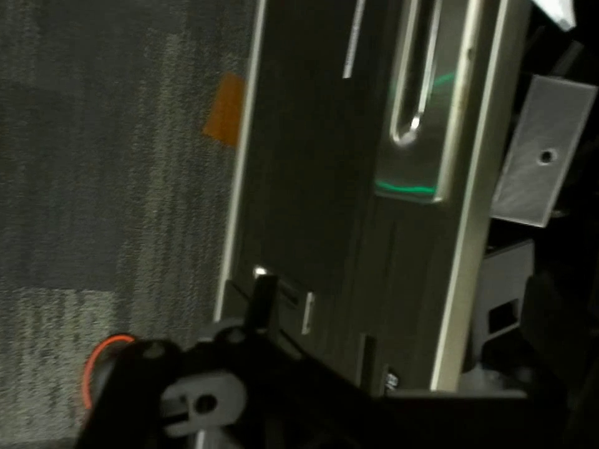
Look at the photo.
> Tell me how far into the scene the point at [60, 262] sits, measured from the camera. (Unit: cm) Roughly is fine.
Estimated at 84 cm.
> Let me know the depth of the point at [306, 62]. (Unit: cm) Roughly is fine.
About 58 cm.
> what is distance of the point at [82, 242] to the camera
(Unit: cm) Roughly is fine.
Maybe 85 cm.
